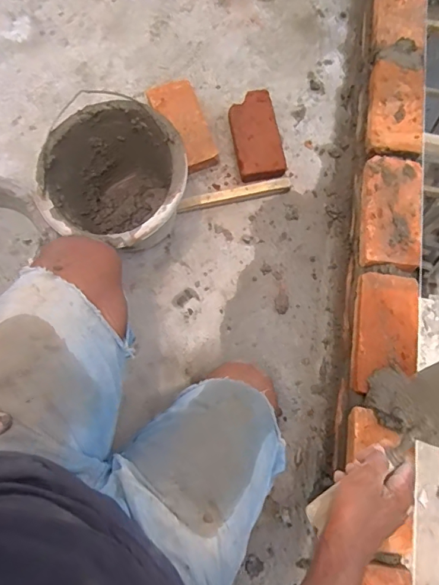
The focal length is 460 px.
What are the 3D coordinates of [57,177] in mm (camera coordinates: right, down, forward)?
(-267, -189, 760)

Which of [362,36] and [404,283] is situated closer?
[404,283]

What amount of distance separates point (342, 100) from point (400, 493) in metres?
0.788

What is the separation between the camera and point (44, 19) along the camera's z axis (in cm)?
101.5

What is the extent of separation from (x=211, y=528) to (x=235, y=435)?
0.119 meters

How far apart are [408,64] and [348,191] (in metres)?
0.248

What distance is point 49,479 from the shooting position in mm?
454

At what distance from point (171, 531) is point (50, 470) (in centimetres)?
15.0

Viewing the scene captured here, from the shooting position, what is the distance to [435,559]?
1.175 meters

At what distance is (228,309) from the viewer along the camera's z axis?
0.841 meters

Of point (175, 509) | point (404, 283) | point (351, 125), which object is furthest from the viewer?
point (351, 125)

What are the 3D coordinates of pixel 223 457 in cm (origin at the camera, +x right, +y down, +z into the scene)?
(0.6, 20.8, 58.0)

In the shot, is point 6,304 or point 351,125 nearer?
point 6,304

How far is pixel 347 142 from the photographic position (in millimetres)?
942

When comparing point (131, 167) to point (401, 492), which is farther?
point (131, 167)

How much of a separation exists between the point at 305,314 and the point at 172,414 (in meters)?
0.327

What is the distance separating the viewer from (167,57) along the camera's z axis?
1.003 meters

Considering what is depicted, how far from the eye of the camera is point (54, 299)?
557mm

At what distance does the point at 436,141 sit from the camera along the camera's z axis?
5.009 feet

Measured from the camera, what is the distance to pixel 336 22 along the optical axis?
1.027 m

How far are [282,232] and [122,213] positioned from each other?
305 millimetres

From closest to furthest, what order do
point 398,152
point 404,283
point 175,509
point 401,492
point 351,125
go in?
point 401,492
point 175,509
point 404,283
point 398,152
point 351,125

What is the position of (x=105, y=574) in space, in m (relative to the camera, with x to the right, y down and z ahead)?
(-0.089, 0.222, 0.362)
